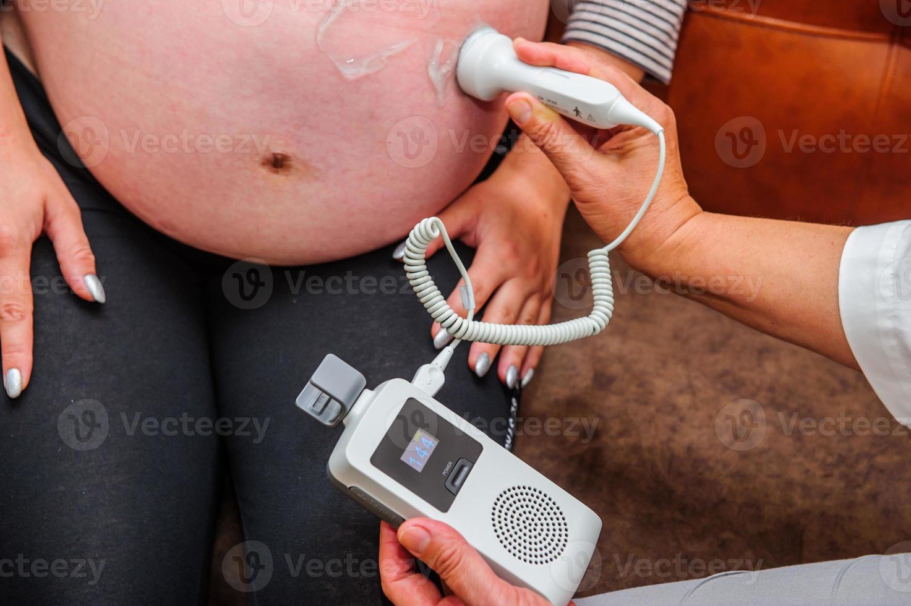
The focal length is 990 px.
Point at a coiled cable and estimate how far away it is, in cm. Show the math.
Location: (514, 331)
Opposite edges: (422, 302), (610, 273)
Size in the image = √((610 − 422)² + (302 − 273)²) = 190 px
Physical size ≈ 11.2 cm
Depth = focal length × physical size ÷ size in the image = 990 × 11.2 ÷ 190 = 58.4 cm
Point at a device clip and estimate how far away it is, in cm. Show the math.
Location: (331, 391)
Opposite edges: (312, 417), (349, 365)
Size in the image = √((349 − 312)² + (417 − 365)²) = 64 px
Physical size ≈ 3.4 cm
Depth = focal length × physical size ÷ size in the image = 990 × 3.4 ÷ 64 = 52.6 cm
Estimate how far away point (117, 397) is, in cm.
62.3
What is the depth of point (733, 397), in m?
0.76
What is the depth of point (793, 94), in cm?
70.5
